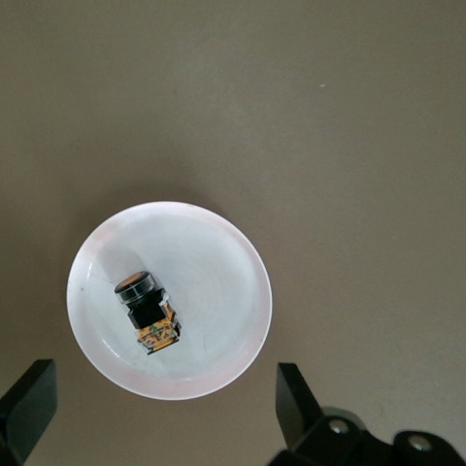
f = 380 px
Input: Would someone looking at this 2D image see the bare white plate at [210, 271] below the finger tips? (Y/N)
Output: N
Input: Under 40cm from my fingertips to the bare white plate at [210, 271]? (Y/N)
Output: Y
